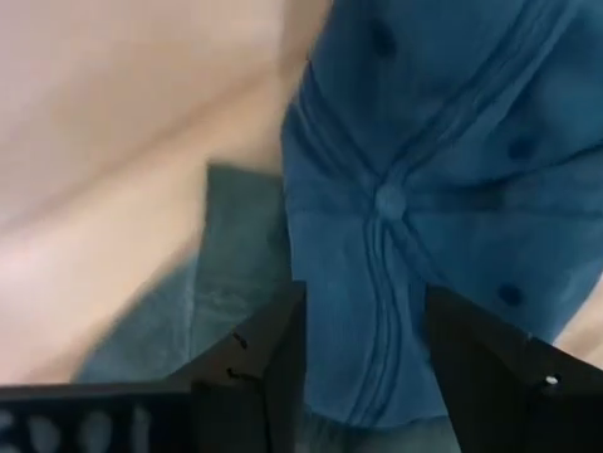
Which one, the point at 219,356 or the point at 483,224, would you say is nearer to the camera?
the point at 219,356

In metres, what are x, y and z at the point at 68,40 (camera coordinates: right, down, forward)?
(-0.078, -0.063, 0.144)

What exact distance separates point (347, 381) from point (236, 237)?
7.5 cm

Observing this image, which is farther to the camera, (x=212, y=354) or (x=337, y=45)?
(x=337, y=45)

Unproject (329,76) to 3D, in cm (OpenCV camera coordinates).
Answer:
(1.1, -5.5, 14.9)

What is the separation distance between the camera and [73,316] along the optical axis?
18.6 centimetres

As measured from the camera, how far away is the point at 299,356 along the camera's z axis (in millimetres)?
88

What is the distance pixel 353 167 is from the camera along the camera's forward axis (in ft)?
0.538

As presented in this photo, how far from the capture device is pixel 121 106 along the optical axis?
0.512ft

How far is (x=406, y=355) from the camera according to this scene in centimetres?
16.3

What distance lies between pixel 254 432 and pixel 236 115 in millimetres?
134

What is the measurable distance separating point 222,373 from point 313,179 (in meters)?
0.113

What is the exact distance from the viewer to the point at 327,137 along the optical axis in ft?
0.529

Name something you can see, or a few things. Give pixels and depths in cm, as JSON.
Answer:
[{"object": "blue cap", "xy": [457, 164], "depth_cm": 14.8}]

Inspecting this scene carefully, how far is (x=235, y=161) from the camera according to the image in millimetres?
175

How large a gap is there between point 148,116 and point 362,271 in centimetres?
10.2

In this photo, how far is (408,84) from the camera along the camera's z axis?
0.453ft

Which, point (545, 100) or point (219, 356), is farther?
point (545, 100)
